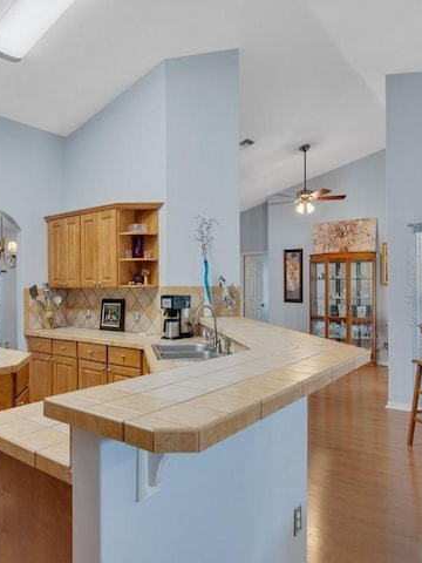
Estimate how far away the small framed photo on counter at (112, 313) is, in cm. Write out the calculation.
Opposite edges: (112, 298), (112, 330)
Real size ≈ 35.6 cm
Size in the image = 330 − 298 = 32 px
Focal length ≈ 430 px
Depth = focal length × real size / size in the image = 430 × 35.6 / 32 = 478.4 cm
